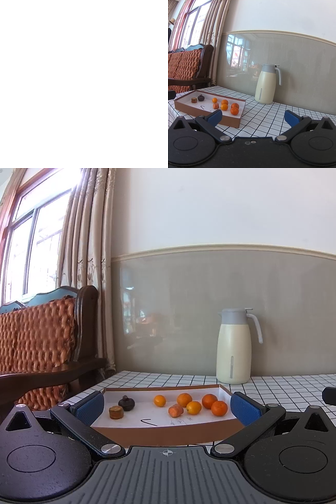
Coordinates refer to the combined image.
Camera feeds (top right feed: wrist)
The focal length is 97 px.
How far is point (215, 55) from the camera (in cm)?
89.2
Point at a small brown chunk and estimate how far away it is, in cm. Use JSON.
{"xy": [194, 99], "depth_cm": 46.3}
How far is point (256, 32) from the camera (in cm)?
75.8
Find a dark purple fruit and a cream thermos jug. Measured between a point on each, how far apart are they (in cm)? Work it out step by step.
Dark purple fruit: pixel (201, 98), depth ≈ 50.6 cm
Cream thermos jug: pixel (266, 84), depth ≈ 63.5 cm
Offset in the image plane ≈ 40.2 cm
Depth offset = 63.5 - 50.6 = 12.9 cm
Straight-line distance = √(offset in the image plane² + depth offset²) = √(40.2² + 12.9²) = 42.2 cm
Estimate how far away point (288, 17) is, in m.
0.640
